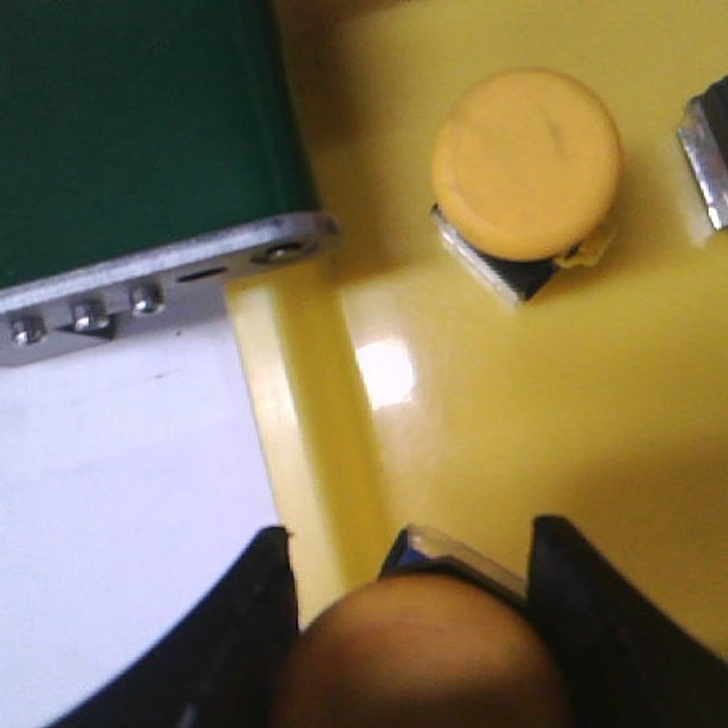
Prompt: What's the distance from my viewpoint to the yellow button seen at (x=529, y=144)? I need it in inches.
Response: approximately 6.3 in

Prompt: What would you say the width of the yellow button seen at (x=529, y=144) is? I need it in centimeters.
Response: approximately 3.8 cm

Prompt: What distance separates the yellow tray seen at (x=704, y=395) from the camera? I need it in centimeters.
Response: approximately 22.7 cm

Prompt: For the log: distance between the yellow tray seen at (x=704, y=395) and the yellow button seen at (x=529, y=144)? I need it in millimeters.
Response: approximately 104 mm

